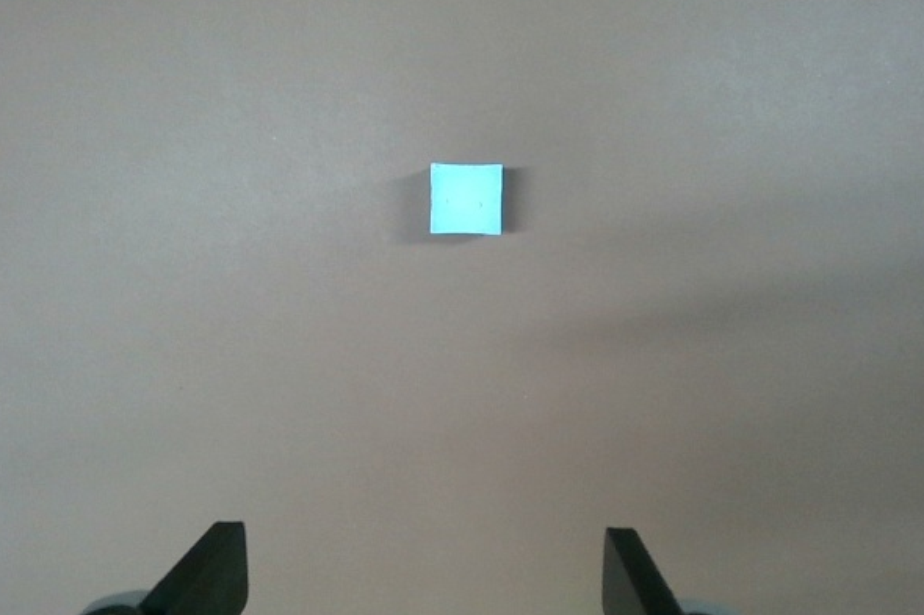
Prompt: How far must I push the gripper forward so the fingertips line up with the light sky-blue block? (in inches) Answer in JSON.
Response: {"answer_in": 15.2}

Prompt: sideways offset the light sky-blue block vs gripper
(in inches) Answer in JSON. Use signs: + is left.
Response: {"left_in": -0.4}

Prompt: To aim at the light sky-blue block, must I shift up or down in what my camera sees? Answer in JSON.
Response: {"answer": "up"}

